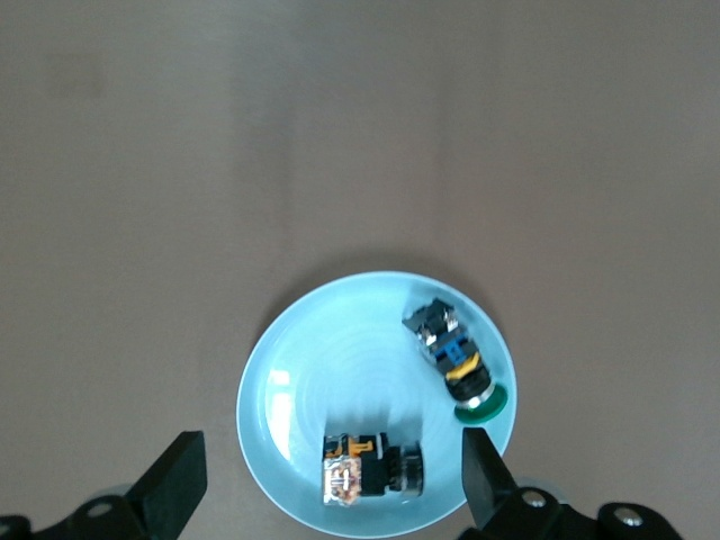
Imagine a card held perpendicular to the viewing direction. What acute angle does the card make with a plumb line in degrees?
80
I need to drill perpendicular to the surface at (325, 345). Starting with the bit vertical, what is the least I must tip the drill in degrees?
2
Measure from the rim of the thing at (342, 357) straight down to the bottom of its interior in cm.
1.9
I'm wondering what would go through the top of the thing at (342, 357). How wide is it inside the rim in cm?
17.5
